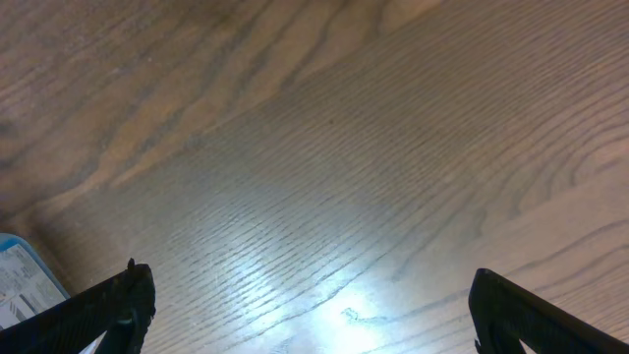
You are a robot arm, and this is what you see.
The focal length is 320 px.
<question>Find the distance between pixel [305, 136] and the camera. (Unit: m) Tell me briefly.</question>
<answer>Seen from the camera, pixel [305, 136] lies at a depth of 0.230 m.</answer>
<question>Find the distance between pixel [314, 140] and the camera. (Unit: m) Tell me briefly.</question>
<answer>Seen from the camera, pixel [314, 140] lies at a depth of 0.231 m.</answer>
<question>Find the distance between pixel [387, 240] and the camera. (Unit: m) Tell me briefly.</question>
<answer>Seen from the camera, pixel [387, 240] lies at a depth of 0.251 m.</answer>
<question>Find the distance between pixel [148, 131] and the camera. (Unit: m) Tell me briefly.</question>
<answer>Seen from the camera, pixel [148, 131] lies at a depth of 0.223 m.</answer>
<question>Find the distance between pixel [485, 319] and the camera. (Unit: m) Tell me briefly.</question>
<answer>Seen from the camera, pixel [485, 319] lies at a depth of 0.088 m.</answer>
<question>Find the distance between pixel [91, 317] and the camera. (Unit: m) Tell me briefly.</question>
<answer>Seen from the camera, pixel [91, 317] lies at a depth of 0.069 m.</answer>
